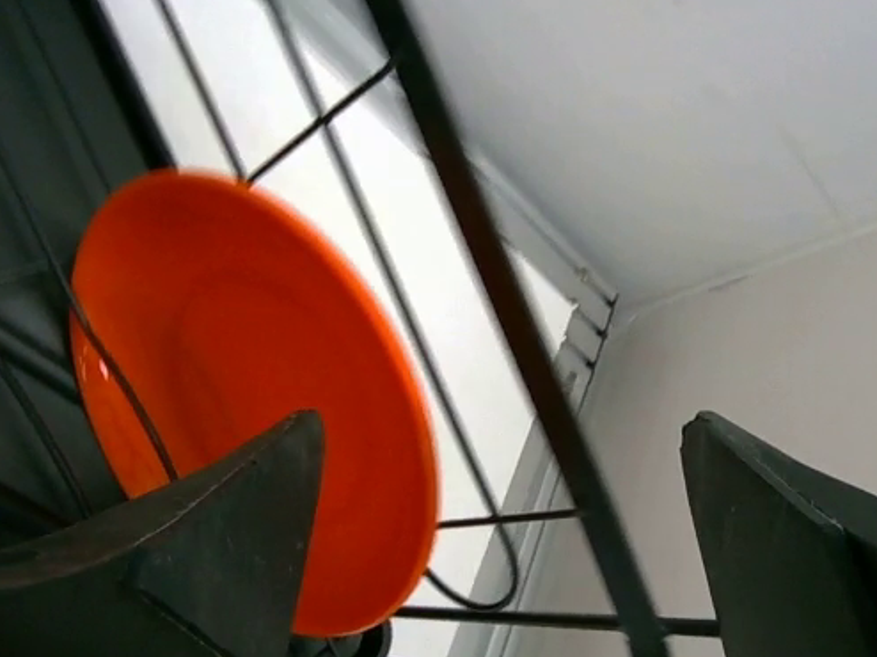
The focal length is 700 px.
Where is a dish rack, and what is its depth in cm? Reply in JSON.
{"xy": [50, 482], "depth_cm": 24.2}
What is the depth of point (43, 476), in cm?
24.1
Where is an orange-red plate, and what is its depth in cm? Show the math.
Location: (237, 320)
Endpoints: (145, 176), (408, 596)
Size in pixels = sqrt((408 - 145)^2 + (596 - 176)^2) = 496 px
Physical size: about 14.3 cm
Depth = focal length * physical size / size in pixels = 700 * 14.3 / 496 = 20.2 cm
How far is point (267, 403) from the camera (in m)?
0.229
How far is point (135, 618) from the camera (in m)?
0.074
